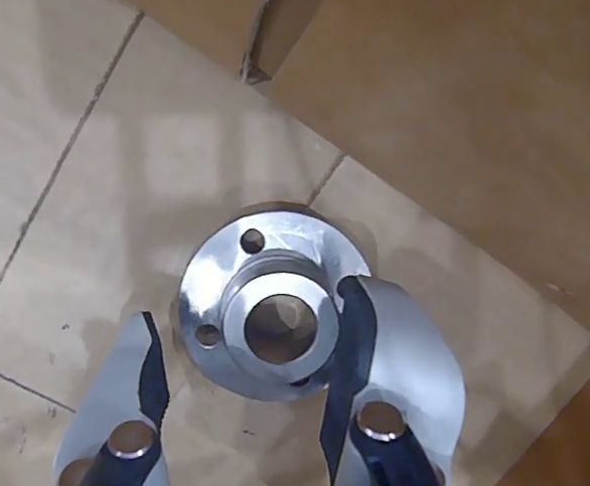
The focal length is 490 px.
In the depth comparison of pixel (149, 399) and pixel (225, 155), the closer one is pixel (149, 399).
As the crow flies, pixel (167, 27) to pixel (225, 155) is 3.6cm.
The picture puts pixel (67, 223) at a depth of 13.9cm.
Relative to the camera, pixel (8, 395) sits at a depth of 14.5cm.
